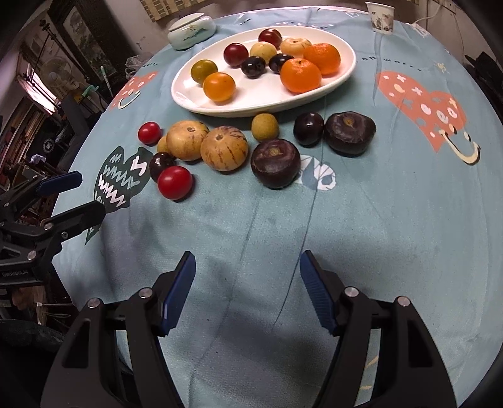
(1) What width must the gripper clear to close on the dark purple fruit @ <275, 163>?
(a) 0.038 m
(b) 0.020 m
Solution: a
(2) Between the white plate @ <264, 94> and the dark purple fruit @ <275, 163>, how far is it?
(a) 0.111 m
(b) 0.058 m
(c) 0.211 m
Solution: a
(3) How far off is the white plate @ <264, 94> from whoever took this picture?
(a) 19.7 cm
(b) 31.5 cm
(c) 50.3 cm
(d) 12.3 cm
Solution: a
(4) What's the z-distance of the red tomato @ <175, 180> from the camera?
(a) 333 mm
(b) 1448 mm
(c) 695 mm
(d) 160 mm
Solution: d
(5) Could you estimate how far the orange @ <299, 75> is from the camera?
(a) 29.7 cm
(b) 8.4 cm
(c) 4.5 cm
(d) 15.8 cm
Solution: d
